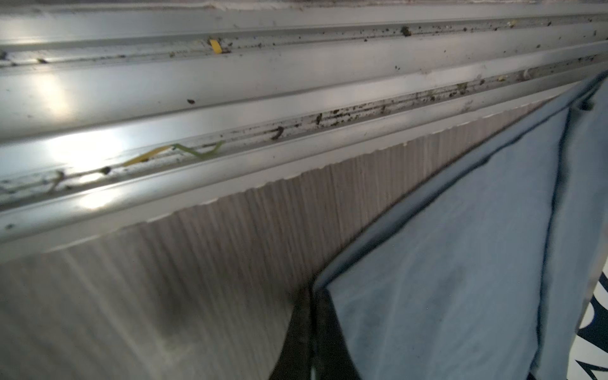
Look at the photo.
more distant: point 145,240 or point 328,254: Point 328,254
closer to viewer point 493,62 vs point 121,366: Point 121,366
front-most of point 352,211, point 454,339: Point 352,211
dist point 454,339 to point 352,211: 0.146 m
